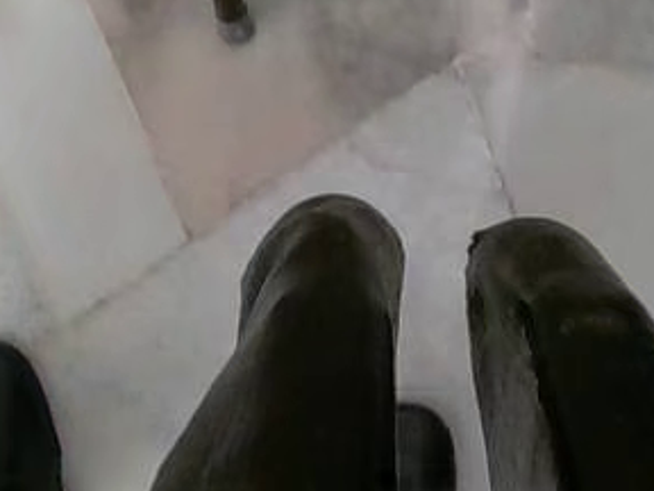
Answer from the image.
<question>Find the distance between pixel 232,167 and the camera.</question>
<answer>0.65 m.</answer>
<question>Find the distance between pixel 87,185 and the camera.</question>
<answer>0.66 m.</answer>
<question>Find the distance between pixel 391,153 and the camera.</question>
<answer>0.65 m.</answer>
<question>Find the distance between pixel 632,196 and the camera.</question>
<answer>0.63 m.</answer>
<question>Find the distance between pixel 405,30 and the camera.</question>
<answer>0.64 m.</answer>
